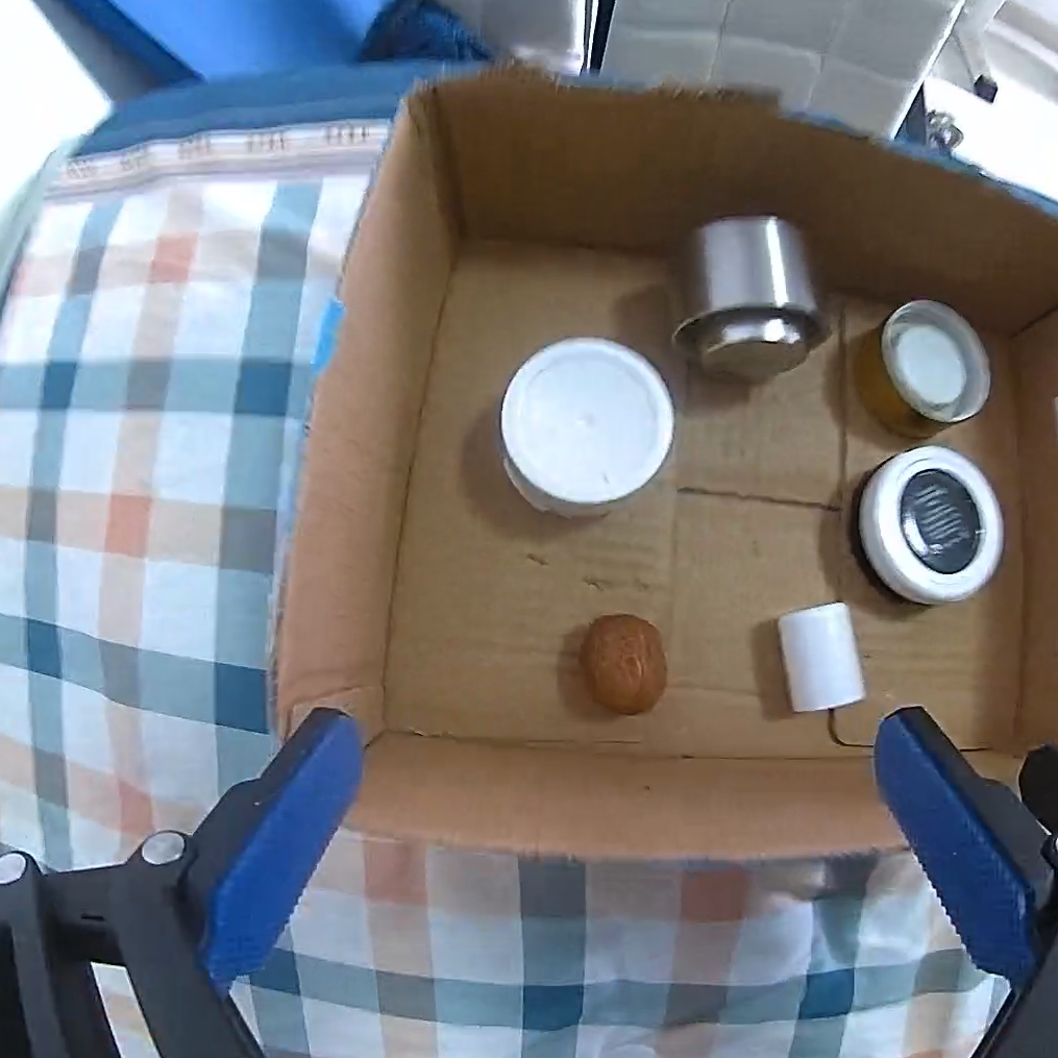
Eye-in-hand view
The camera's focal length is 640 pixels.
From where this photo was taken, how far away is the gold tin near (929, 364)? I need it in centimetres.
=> 28.3 cm.
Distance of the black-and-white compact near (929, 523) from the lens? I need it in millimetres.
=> 267 mm.
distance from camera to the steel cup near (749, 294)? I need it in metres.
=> 0.240 m.
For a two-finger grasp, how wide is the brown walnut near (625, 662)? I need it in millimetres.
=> 36 mm.
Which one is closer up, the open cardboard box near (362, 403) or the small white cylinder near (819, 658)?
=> The open cardboard box.
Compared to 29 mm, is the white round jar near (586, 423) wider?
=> Yes.
